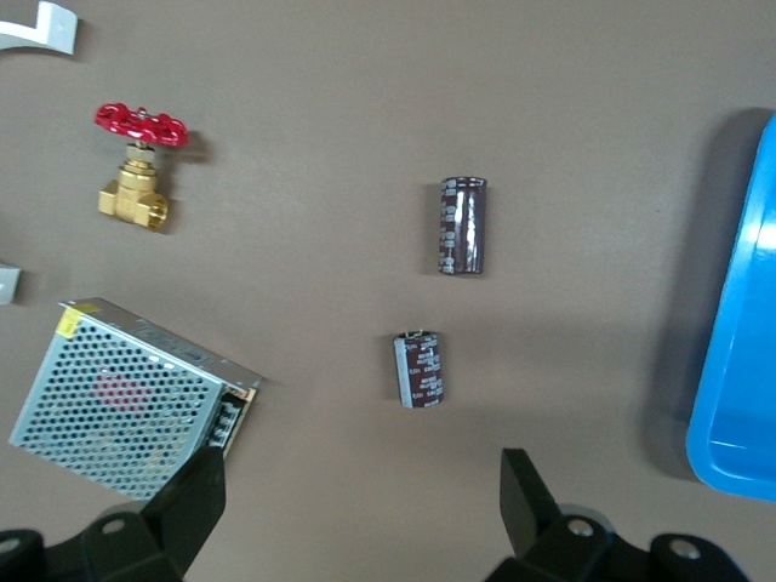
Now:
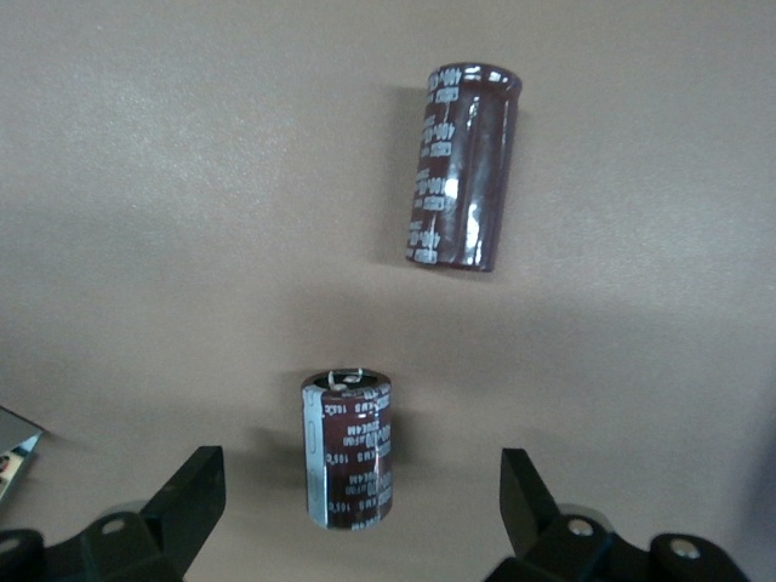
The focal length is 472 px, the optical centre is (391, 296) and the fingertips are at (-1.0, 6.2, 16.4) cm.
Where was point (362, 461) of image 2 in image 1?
[427, 371]
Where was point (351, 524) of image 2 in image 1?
[424, 404]
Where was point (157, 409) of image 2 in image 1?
[318, 362]
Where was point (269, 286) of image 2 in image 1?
[369, 291]
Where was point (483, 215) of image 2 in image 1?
[474, 247]
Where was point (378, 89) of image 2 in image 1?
[414, 185]
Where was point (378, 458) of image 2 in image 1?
[435, 370]
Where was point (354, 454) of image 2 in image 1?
[422, 368]
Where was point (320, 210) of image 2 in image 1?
[392, 250]
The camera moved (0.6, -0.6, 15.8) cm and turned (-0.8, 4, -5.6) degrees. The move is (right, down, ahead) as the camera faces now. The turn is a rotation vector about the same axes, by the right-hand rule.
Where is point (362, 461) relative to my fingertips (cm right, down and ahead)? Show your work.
Match in image 1: (427, 371)
Lens distortion: small
Without the rotation = (427, 371) rotated by (0.8, -4, 5.6) degrees = (387, 366)
Shift in y = 366 − 461 = -95 px
Pixels from centre = 366 − 296 = 70 px
Depth = (focal length × move down − pixels from centre × move ahead) / shift = (472 × (-0.6) − 70 × 15.8) / (-95) = (-283.2 − 1106) / (-95) = -1389.2 / (-95) = 14.6 cm
Right of the camera = (x − centre x) × depth / focal length = (362 − 391) × 14.6 / 472 = -0.9 cm
Down from the camera = (y − centre y) × depth / focal length = (461 − 296) × 14.6 / 472 = 5.1 cm
Offset = (right, down, depth) − fingertips = (-0.9, 5.1, 14.6) − (-1.0, 6.2, 16.4) = (0.1, -1.1, -1.8) cm
Is that point where the fingertips would close? maybe
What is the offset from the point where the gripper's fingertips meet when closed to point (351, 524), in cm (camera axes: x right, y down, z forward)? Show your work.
Match in image 1: (424, 404)
Lens distortion: small
Without the rotation = (424, 404) rotated by (0.8, -4, 5.6) degrees = (381, 398)
Shift in y = 398 − 524 = -126 px
Pixels from centre = 398 − 296 = 102 px
Depth = (focal length × move down − pixels from centre × move ahead) / shift = (472 × (-0.6) − 102 × 15.8) / (-126) = (-283.2 − 1611.6) / (-126) = -1894.8 / (-126) = 15.0 cm
Right of the camera = (x − centre x) × depth / focal length = (351 − 391) × 15.0 / 472 = -1.3 cm
Down from the camera = (y − centre y) × depth / focal length = (524 − 296) × 15.0 / 472 = 7.2 cm
Offset = (right, down, depth) − fingertips = (-1.3, 7.2, 15.0) − (-1.0, 6.2, 16.4) = (-0.3, 1.0, -1.4) cm
Is that point where the fingertips would close? yes
